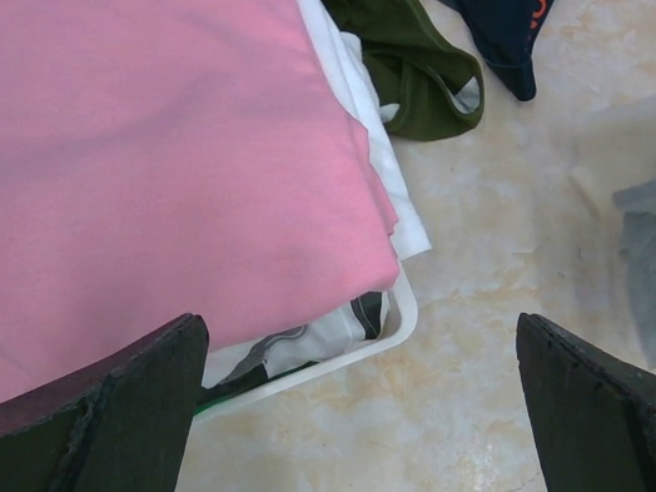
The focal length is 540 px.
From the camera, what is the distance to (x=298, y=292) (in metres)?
0.224

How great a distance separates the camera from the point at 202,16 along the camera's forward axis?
0.271 meters

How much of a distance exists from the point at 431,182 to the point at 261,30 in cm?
18.2

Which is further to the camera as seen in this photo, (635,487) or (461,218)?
(461,218)

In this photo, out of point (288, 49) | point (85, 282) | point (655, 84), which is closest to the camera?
point (85, 282)

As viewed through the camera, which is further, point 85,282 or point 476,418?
point 476,418

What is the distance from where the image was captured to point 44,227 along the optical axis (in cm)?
21.4

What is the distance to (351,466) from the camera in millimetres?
336

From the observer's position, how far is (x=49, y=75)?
0.246 m

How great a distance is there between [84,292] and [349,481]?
0.208 m

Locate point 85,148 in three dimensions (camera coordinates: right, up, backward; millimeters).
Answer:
(-102, 41, -235)

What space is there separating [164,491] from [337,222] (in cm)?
13.3

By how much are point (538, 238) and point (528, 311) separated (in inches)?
2.32

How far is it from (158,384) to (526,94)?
39.3cm

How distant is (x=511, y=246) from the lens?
40.1 centimetres

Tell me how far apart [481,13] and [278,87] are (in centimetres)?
26.8

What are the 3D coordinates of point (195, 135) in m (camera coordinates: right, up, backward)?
(-0.056, 0.047, -0.234)

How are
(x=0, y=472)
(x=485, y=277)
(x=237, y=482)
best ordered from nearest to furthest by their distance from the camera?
(x=0, y=472) < (x=237, y=482) < (x=485, y=277)

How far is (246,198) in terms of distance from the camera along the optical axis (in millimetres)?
226

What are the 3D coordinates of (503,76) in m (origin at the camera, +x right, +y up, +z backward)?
(0.145, 0.138, -0.437)

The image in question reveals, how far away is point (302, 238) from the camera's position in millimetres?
225

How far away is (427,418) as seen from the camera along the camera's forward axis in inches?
13.87

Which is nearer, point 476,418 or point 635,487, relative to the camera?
point 635,487
